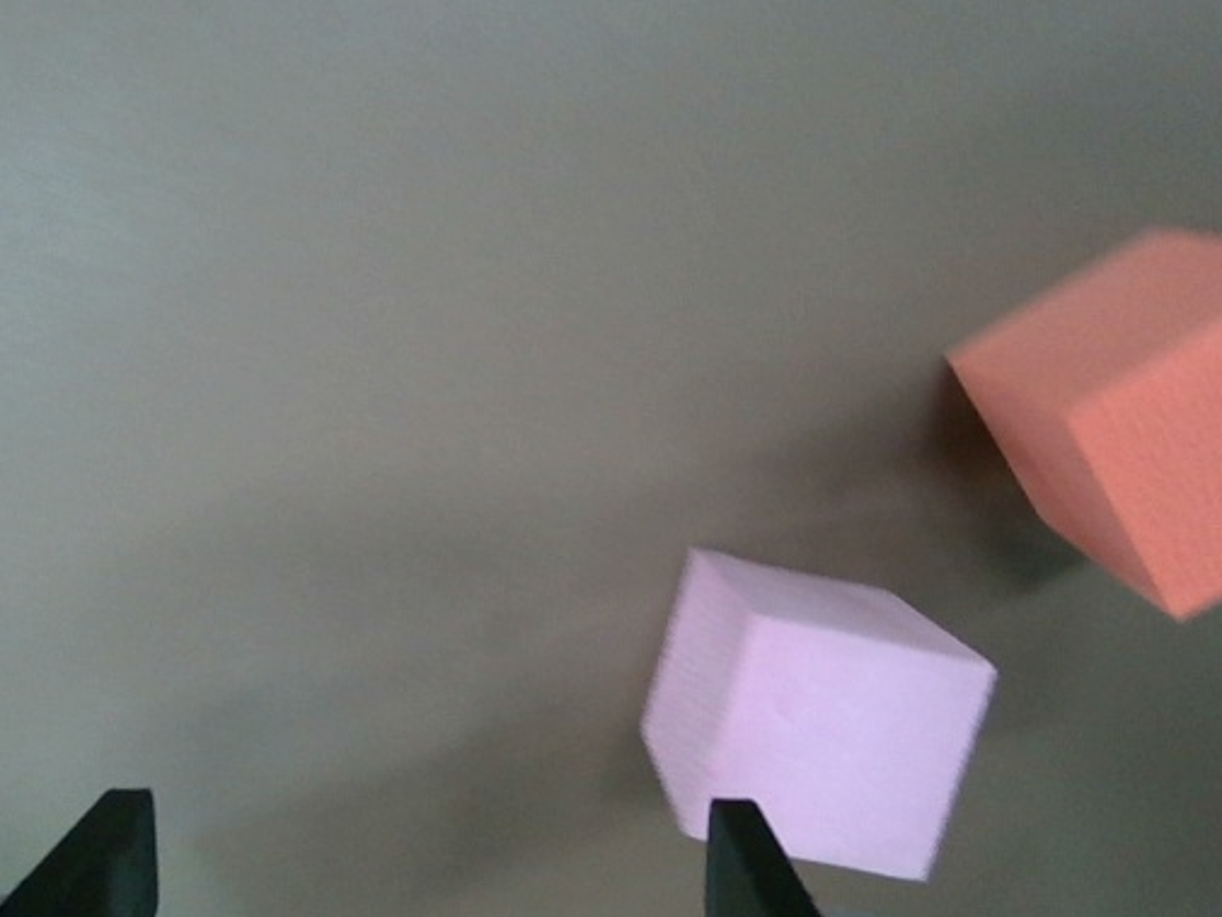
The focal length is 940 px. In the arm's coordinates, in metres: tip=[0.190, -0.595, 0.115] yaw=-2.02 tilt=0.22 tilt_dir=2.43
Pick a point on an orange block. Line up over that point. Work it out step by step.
Orange block: pixel (1140, 443)
Going straight down, the gripper lands at: (479, 575)
Offset right in the picture ≈ 0.149 m
Offset up in the picture ≈ 0.055 m
Picture right, in the arm's axes = (cos(yaw), sin(yaw)) = (cos(-2.02), sin(-2.02)) = (-0.434, -0.901)
Picture up, in the arm's axes = (-sin(yaw), cos(yaw)) = (0.901, -0.434)
Move = offset right * picture right + offset up * picture up = 0.149 * (-0.434, -0.901) + 0.055 * (0.901, -0.434) = (-0.015, -0.158) m
Goal = tip + move = (0.190, -0.595) + (-0.015, -0.158) = (0.175, -0.753) m
Length of the move = sqrt((-0.015)^2 + (-0.158)^2) = 0.159 m
Lined up already (within 0.02 m)? 0.159 >= 0.02, so no
